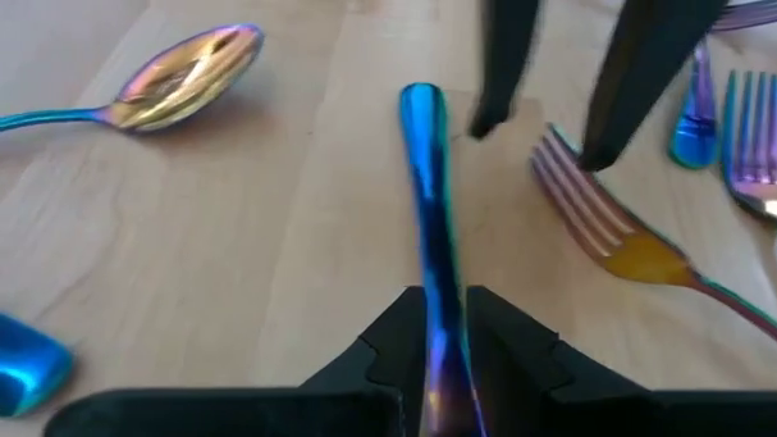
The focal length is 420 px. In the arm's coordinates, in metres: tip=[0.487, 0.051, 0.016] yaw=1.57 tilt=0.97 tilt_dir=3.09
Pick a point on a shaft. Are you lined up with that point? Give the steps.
Shaft: pixel (437, 277)
Where the gripper would land, going straight down: (447, 320)
Gap right in the image ≈ -0.003 m
Gap up in the image ≈ 0.014 m
Image right, in the arm's axes = (cos(yaw), sin(yaw)) = (cos(1.57), sin(1.57)) = (0.001, 1.000)
Image up, in the arm's axes = (-sin(yaw), cos(yaw)) = (-1.000, 0.001)
Move = gap right * image right + gap up * image up = -0.003 * (0.001, 1.000) + 0.014 * (-1.000, 0.001) = (-0.014, -0.003) m
Target = tip + move = (0.487, 0.051) + (-0.014, -0.003) = (0.473, 0.048) m
Distance to move = sqrt((-0.014)^2 + (-0.003)^2) = 0.014 m
Lined up (within 0.02 m)? 0.014 < 0.02, so yes
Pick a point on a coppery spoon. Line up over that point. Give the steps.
Coppery spoon: pixel (192, 71)
Where the gripper would land, going straight down: (447, 320)
Gap right in the image ≈ -0.091 m
Gap up in the image ≈ 0.087 m
Image right, in the arm's axes = (cos(yaw), sin(yaw)) = (cos(1.57), sin(1.57)) = (0.001, 1.000)
Image up, in the arm's axes = (-sin(yaw), cos(yaw)) = (-1.000, 0.001)
Move = gap right * image right + gap up * image up = -0.091 * (0.001, 1.000) + 0.087 * (-1.000, 0.001) = (-0.087, -0.091) m
Target = tip + move = (0.487, 0.051) + (-0.087, -0.091) = (0.400, -0.040) m
Distance to move = sqrt((-0.087)^2 + (-0.091)^2) = 0.126 m
Lined up before the move (within 0.02 m)? 0.126 >= 0.02, so no
